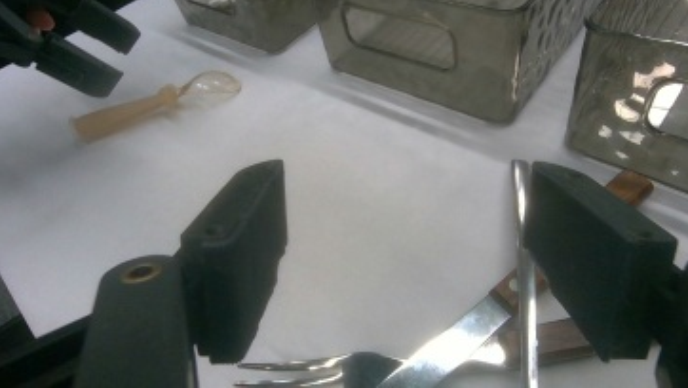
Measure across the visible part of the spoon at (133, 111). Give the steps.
Actual size ≈ 12.5 cm
Endpoints: (74, 130), (235, 79)
Apparent size = √((235 − 74)² + (130 − 79)²) = 169 px
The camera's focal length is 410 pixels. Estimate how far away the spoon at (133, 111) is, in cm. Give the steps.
Distance from the camera = focal length × actual size / apparent size = 410 × 12.5 / 169 = 30.3 cm
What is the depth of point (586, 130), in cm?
21.2
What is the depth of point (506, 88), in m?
0.230
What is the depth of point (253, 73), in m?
0.343
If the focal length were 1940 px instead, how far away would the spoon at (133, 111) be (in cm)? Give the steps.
Distance from the camera = focal length × actual size / apparent size = 1940 × 12.5 / 169 = 143.5 cm
